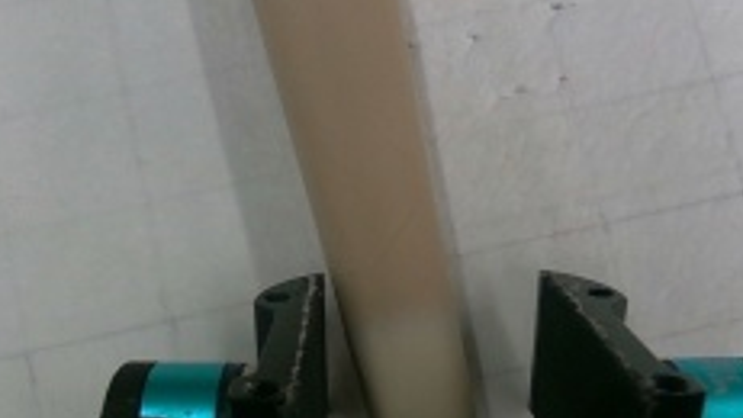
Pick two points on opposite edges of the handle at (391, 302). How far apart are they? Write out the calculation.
Actual size ≈ 1.6 cm
Edges: (341, 315), (459, 286)
Size in the image = √((459 − 341)² + (315 − 286)²) = 122 px
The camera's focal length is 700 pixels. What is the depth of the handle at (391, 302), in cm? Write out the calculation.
Distance = focal length × actual size / size in the image = 700 × 1.6 / 122 = 9.2 cm
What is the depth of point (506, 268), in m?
0.109
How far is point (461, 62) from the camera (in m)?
0.113
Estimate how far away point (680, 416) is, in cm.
6.3
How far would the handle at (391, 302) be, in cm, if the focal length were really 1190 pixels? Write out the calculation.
Distance = focal length × actual size / size in the image = 1190 × 1.6 / 122 = 15.6 cm
